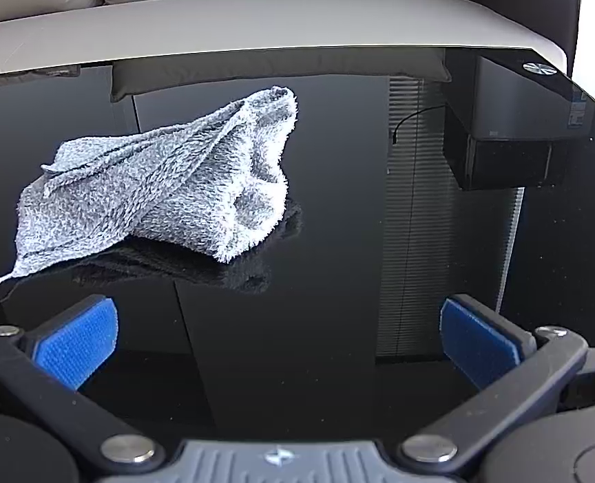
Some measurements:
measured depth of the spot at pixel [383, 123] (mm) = 391
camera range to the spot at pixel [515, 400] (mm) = 71
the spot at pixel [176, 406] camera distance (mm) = 185
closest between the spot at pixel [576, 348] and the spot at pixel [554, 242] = spot at pixel [576, 348]
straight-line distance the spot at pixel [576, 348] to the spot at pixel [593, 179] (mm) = 279
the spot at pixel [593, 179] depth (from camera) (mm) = 309
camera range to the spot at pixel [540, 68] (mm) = 496
